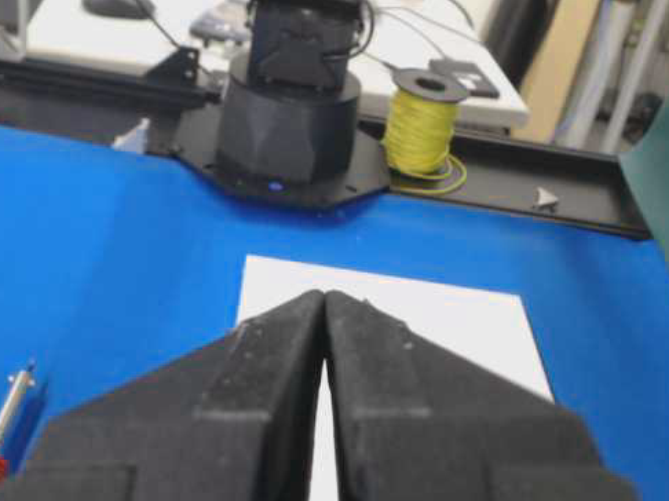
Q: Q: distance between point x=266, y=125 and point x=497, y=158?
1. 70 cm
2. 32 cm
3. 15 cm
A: 2.
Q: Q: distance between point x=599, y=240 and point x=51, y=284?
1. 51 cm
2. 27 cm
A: 1.
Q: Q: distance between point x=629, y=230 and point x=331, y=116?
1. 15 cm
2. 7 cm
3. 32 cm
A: 3.
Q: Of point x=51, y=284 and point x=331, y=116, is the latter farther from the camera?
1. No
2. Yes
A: 2.
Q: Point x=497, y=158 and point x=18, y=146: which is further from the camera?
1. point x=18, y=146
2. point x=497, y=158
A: 2.
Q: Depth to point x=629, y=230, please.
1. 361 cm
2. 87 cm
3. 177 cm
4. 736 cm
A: 2.
